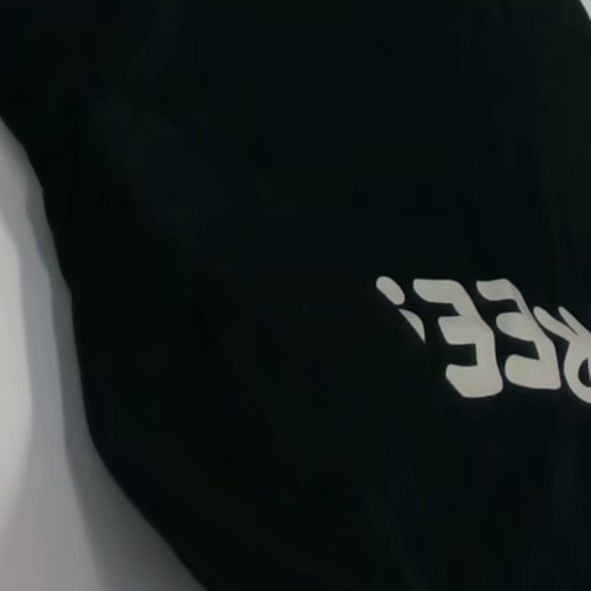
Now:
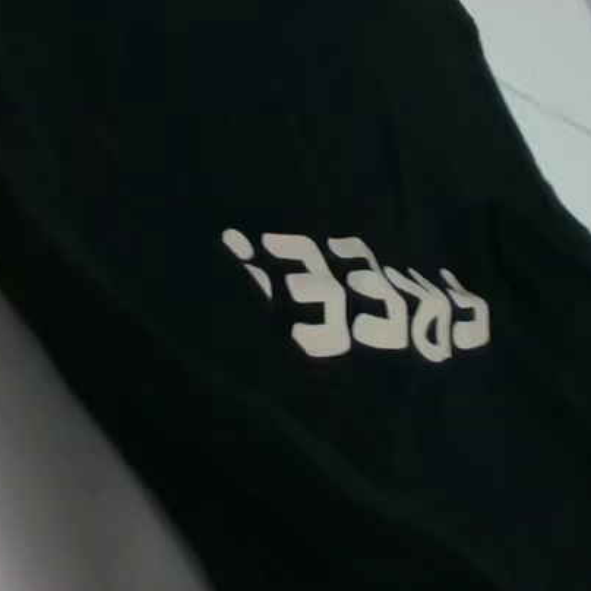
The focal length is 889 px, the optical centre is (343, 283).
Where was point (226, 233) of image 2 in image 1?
[379, 280]
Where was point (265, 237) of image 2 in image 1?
[416, 283]
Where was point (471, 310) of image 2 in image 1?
out of view
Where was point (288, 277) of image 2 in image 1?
[440, 320]
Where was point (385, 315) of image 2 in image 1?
[535, 356]
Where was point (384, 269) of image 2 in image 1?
[532, 311]
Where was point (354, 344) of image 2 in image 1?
[507, 385]
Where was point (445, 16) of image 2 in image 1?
[587, 51]
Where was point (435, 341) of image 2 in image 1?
[588, 383]
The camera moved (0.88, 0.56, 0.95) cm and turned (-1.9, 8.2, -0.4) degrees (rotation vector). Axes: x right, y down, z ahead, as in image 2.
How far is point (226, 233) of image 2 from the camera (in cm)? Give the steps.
Same point in image 1: (379, 280)
Lens distortion: small
Without the rotation = (379, 280) rotated by (1.9, -8.2, 0.4) degrees = (252, 250)
Parallax in x = 252 - 226 = 26 px
Pixels from centre = 252 - 343 = -91 px
Depth = (focal length * move right - pixels from centre * move ahead) / parallax = (889 * 0.88 - (-91) * 0.95) / 26 = (782.32 - (-86.45)) / 26 = 868.77 / 26 = 33.4 cm
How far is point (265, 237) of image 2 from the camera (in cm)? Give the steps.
Same point in image 1: (416, 283)
Lens distortion: small
Without the rotation = (416, 283) rotated by (1.9, -8.2, 0.4) degrees = (289, 254)
Parallax in x = 289 - 265 = 24 px
Pixels from centre = 289 - 343 = -54 px
Depth = (focal length * move right - pixels from centre * move ahead) / parallax = (889 * 0.88 - (-54) * 0.95) / 24 = (782.32 - (-51.3)) / 24 = 833.62 / 24 = 34.7 cm
